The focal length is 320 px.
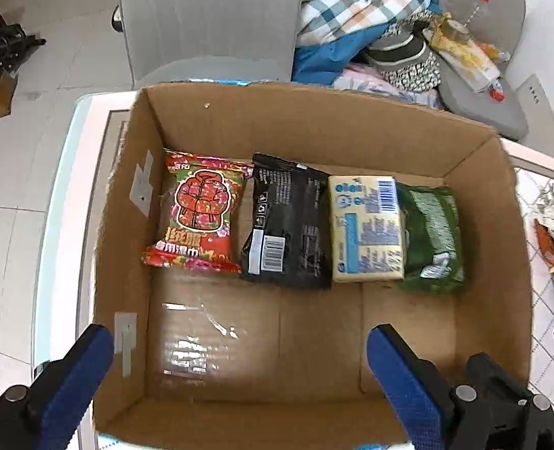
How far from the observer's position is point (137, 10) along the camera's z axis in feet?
1.66

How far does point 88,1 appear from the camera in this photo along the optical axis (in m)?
1.26

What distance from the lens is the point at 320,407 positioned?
0.783 ft

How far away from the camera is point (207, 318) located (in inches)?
10.34

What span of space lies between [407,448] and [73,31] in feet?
6.57

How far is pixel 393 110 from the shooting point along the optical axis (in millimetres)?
237

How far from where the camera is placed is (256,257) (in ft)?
0.87

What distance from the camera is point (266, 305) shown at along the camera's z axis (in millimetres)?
274

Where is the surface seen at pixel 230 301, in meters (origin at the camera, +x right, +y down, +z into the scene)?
(-0.040, 0.068, 0.270)

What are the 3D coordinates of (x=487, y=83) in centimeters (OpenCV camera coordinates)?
(67.9, -44.4, 75.4)

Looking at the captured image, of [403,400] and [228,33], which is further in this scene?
[228,33]

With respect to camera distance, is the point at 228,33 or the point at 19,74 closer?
the point at 228,33

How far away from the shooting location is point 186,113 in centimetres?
23.8

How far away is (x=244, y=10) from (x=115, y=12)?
528 millimetres

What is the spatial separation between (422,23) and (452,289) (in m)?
0.90

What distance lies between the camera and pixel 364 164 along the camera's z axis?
317 mm

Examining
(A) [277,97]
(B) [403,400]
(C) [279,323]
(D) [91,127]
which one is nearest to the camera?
(B) [403,400]

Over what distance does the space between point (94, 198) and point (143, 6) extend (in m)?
0.50

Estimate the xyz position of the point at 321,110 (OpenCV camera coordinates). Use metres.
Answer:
(0.038, -0.093, 0.241)

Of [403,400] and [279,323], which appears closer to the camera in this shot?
[403,400]

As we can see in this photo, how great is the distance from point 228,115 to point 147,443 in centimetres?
24.4

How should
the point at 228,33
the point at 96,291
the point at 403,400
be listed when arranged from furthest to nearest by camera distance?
the point at 228,33
the point at 96,291
the point at 403,400

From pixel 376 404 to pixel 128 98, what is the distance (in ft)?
1.36
